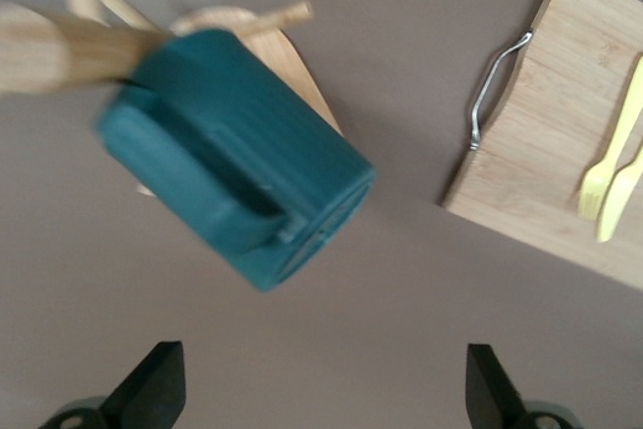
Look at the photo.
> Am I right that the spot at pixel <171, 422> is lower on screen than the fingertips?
Yes.
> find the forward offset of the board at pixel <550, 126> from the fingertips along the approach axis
28.5 centimeters.
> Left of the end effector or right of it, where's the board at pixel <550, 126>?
Right.
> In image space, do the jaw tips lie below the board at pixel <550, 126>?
Yes.
